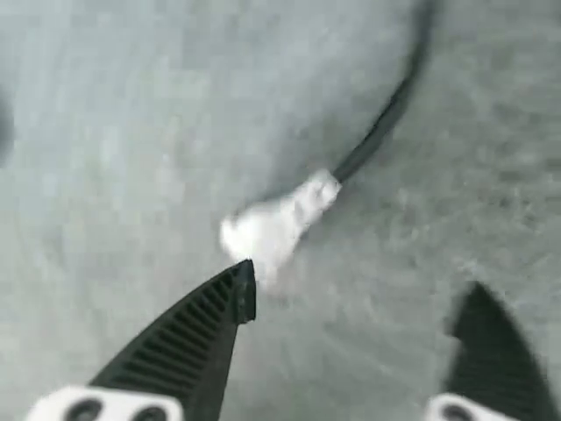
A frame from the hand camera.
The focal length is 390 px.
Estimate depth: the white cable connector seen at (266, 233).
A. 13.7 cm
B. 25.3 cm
A.
